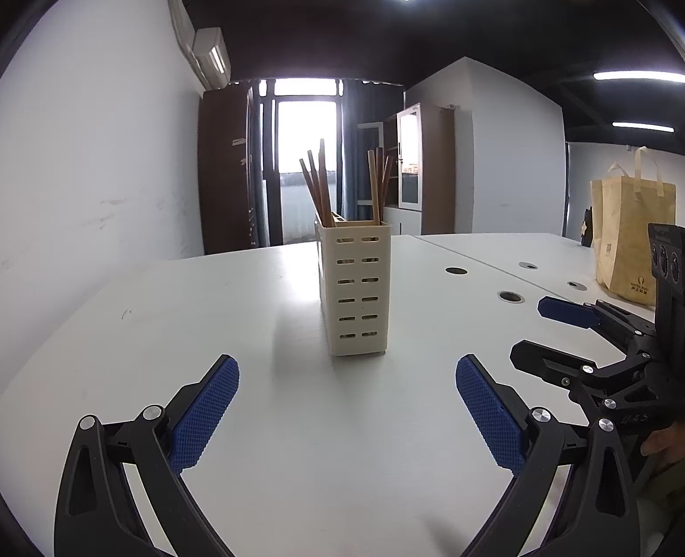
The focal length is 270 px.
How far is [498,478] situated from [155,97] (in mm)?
1772

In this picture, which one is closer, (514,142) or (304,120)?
(514,142)

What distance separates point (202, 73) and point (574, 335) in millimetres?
2666

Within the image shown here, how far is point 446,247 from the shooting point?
0.884m

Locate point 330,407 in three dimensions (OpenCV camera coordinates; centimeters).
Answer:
(-1.2, 13.1, 25.3)

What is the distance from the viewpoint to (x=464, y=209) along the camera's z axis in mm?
2281

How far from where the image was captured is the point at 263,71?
7.671ft

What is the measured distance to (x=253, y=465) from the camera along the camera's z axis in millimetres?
178

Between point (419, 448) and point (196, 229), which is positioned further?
point (196, 229)

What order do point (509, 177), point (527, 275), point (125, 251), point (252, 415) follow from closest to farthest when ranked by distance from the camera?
point (252, 415) < point (527, 275) < point (125, 251) < point (509, 177)

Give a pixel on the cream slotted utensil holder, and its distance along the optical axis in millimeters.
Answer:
[354,287], 293 millimeters

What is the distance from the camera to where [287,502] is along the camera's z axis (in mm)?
146

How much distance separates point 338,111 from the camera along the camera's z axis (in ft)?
9.533

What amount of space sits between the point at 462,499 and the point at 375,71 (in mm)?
3607

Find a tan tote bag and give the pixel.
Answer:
[628, 243]

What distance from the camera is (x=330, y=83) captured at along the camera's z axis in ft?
9.172

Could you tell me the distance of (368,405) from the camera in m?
0.252

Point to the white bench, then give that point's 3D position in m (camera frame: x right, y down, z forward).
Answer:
(211, 310), at (-0.253, 0.060, 0.474)

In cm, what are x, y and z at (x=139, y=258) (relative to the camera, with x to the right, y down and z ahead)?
(-90.8, -9.6, 95.9)

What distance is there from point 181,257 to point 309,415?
5.445 feet
